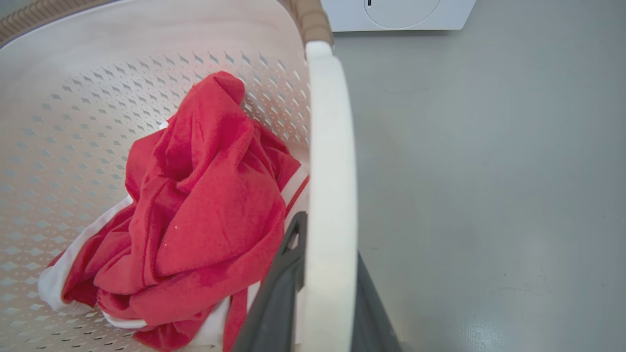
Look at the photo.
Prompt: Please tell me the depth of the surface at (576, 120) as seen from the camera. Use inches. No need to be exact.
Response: 13

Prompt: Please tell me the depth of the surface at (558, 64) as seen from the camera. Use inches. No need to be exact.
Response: 14

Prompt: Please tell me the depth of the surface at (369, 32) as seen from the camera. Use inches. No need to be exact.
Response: 17

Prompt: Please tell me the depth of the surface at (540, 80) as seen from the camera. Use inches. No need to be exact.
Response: 14

